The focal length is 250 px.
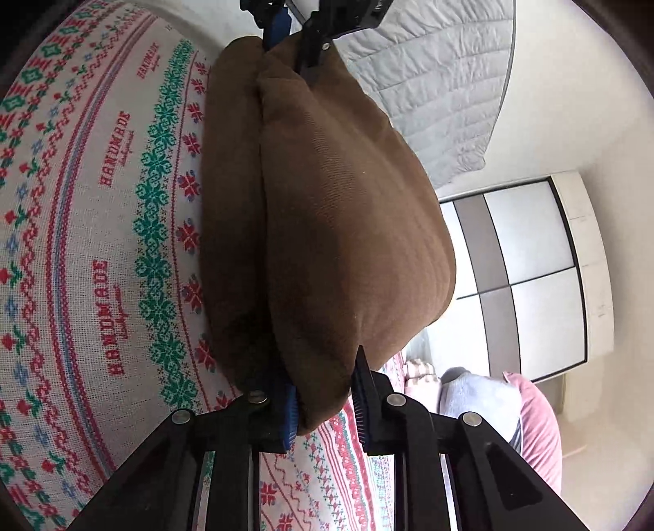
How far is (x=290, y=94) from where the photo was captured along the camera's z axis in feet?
0.40

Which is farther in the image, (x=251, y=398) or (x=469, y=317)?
(x=469, y=317)

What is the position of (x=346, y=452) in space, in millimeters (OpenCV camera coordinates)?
(17, 154, 193)

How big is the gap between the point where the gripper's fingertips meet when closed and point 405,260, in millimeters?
66

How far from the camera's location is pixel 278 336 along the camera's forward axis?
0.321 feet

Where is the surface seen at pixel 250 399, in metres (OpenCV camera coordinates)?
(-0.025, 0.038, 0.075)

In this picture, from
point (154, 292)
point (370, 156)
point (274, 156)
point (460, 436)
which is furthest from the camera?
point (370, 156)

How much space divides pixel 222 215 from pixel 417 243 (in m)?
0.12

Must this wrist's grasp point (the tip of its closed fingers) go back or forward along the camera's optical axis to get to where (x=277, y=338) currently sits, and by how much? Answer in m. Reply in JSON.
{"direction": "back", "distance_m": 0.032}

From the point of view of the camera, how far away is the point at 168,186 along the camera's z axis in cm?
9.4

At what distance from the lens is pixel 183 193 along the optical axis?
4.04 inches

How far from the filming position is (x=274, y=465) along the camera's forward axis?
11.5 centimetres

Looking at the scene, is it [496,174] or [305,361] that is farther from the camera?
[496,174]

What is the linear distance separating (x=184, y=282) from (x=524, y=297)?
2303mm

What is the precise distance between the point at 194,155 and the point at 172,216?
0.04m

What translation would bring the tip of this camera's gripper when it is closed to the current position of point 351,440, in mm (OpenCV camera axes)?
(22, 115, 80)

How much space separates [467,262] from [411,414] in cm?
202.9

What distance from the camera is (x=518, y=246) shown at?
5.314ft

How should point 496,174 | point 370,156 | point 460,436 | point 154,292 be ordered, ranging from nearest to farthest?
point 460,436, point 154,292, point 370,156, point 496,174

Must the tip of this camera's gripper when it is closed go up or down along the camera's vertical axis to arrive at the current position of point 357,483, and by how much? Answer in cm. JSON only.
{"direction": "down", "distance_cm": 17.0}

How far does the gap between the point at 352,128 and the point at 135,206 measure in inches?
6.11

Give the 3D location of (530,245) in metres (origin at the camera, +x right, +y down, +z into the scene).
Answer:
(1.674, -0.304, 1.576)

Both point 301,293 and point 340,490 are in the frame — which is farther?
point 340,490

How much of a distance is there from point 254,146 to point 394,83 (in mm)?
650

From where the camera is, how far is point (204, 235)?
0.367 ft

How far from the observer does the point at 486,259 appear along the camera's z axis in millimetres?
1720

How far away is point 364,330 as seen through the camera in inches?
4.57
